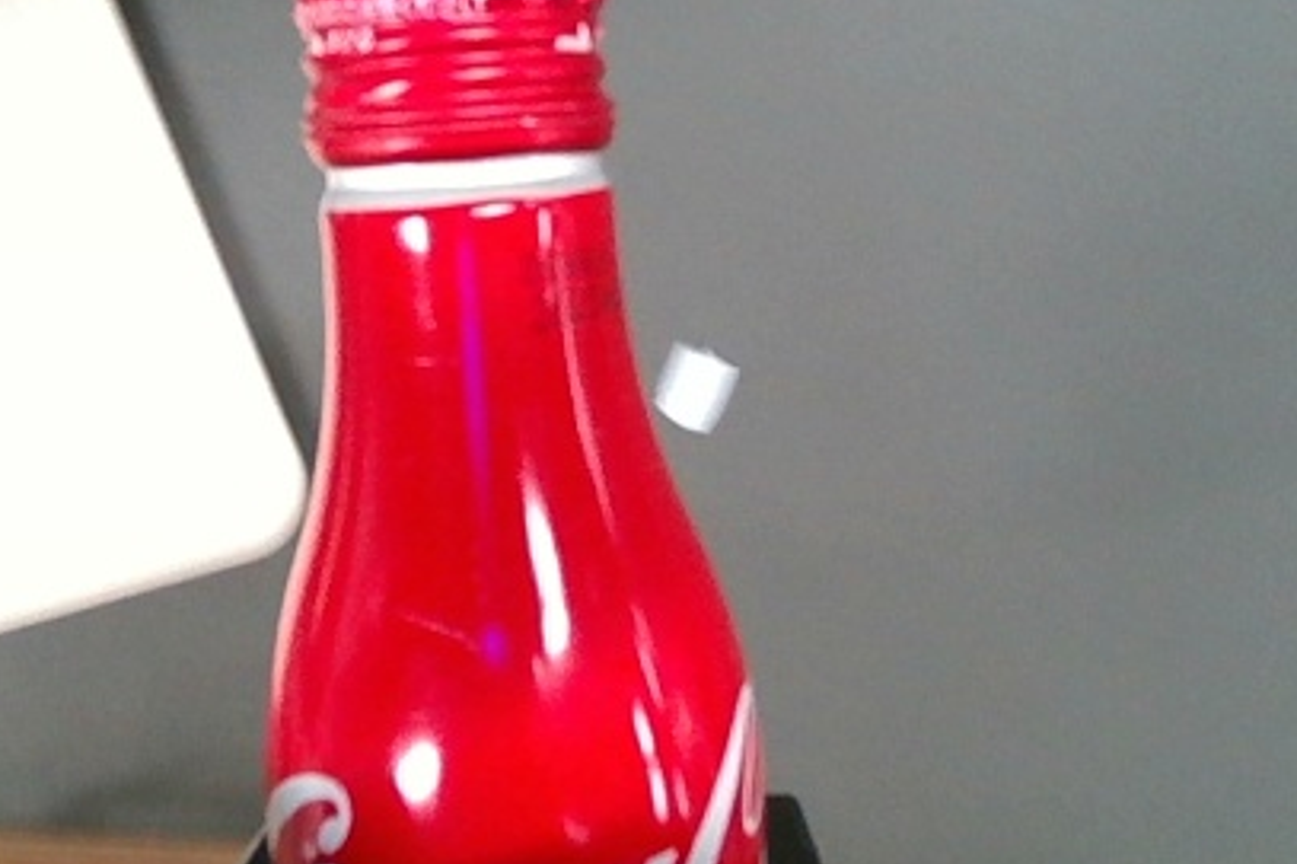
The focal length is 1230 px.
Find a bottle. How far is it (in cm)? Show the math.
Pixel: (514, 814)
Edges: (294, 570), (709, 570)
Size in the image = 709 - 294 = 415 px
Physical size ≈ 4.1 cm
Distance = focal length × physical size / size in the image = 1230 × 4.1 / 415 = 12.2 cm
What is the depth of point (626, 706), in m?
0.11
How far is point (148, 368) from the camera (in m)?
0.47
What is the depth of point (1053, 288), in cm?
47.5
